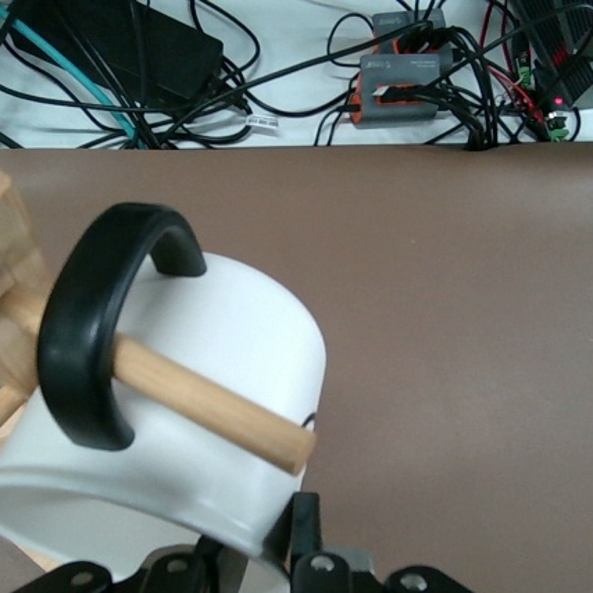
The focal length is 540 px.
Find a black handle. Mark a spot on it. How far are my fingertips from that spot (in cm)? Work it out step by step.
Where the fingertips would meet: at (266, 542), depth ~ 16.4 cm
Black handle: at (75, 343), depth ~ 10.3 cm
Forward = object depth - fingertip depth = 10.3 - 16.4 = -6.1 cm
Right of the fingertips ~ -3.3 cm
Down from the fingertips ~ -6.1 cm
Straight-line distance = sqrt(forward**2 + right**2 + down**2) = sqrt((-6.1)**2 + (-3.3)**2 + (-6.1)**2) = 9.2 cm
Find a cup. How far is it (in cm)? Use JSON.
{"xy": [103, 478], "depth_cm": 12.3}
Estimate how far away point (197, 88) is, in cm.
51.7
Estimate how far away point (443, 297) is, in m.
0.53
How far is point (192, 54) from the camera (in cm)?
52.3
